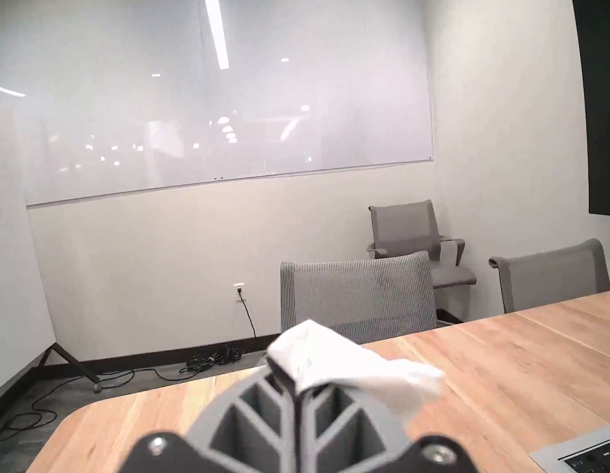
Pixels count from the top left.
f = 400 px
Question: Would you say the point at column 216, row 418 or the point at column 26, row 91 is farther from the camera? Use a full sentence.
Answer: In terms of distance to the camera, between the point at column 216, row 418 and the point at column 26, row 91 the larger belongs to the point at column 26, row 91.

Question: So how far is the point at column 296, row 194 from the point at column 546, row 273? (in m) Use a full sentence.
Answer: As the crow flies, the point at column 296, row 194 to the point at column 546, row 273 is 1.75 m.

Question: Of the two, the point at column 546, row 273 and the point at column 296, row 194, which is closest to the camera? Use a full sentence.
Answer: Between the point at column 546, row 273 and the point at column 296, row 194, the one that comes first in depth is the point at column 546, row 273.

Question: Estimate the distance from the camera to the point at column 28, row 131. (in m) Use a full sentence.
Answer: In this image, the depth of the point at column 28, row 131 is roughly 2.38 m.

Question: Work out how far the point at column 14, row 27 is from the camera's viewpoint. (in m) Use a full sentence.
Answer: The camera depth at the point at column 14, row 27 is 2.29 m.

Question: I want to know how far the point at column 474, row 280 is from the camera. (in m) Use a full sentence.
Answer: The distance from the camera to the point at column 474, row 280 is 2.30 m.

